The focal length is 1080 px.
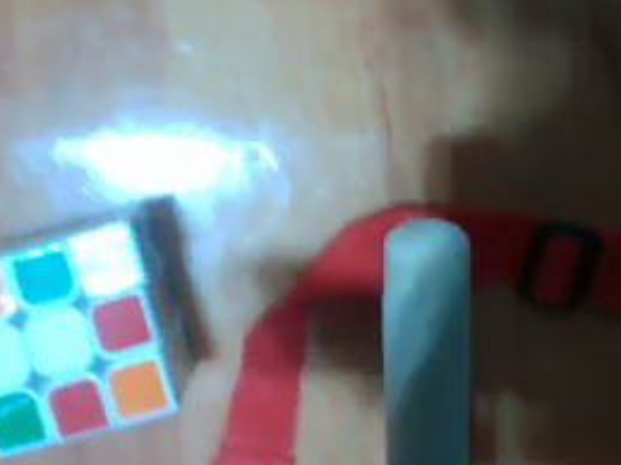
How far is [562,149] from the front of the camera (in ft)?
1.134

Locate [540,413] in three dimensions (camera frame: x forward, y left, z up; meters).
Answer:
(0.354, -0.074, -0.059)

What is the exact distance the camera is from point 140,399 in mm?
295

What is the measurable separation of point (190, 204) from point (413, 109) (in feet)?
0.250

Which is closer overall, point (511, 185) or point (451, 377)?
point (451, 377)

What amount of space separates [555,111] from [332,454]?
130mm

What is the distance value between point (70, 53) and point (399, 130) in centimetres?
10.6

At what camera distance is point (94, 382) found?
294 mm

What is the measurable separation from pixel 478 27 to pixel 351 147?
53 mm

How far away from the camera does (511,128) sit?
345mm

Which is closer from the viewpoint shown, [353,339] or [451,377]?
[451,377]

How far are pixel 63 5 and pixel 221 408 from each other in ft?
0.453

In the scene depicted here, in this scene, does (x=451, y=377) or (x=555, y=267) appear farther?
(x=555, y=267)

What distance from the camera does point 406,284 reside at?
0.165m

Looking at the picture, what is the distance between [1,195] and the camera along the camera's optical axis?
0.344 m

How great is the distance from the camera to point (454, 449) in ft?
0.550

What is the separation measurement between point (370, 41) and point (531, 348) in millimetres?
110

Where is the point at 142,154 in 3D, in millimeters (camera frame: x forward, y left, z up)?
(343, 53, 25)

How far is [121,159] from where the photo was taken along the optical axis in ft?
1.126

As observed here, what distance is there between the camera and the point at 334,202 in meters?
0.346

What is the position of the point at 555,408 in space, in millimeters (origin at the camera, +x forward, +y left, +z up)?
(354, -79, -57)
